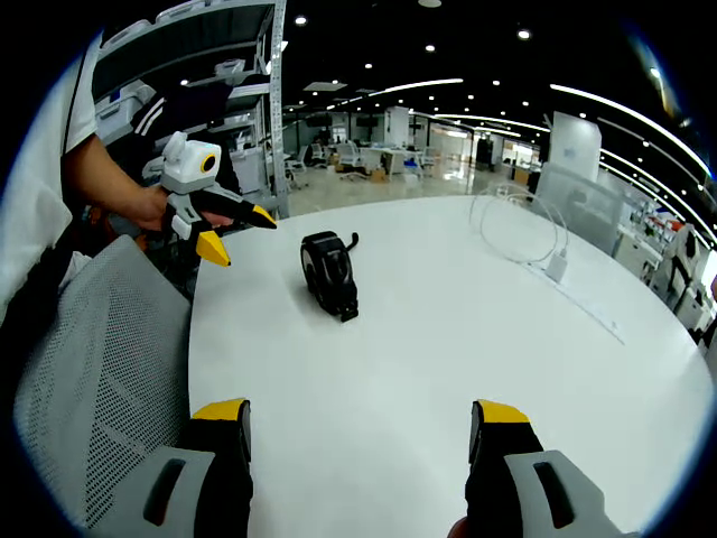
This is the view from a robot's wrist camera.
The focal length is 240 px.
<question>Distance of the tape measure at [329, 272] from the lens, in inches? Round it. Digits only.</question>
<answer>11</answer>
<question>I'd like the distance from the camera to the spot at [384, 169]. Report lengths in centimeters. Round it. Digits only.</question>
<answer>414</answer>
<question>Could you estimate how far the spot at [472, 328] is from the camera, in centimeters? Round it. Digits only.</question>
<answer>26</answer>
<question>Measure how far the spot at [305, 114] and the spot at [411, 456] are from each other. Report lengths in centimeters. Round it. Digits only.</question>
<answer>617</answer>
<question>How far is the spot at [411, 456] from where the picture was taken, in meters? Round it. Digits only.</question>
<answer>0.15</answer>
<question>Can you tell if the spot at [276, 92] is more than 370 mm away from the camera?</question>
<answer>yes</answer>
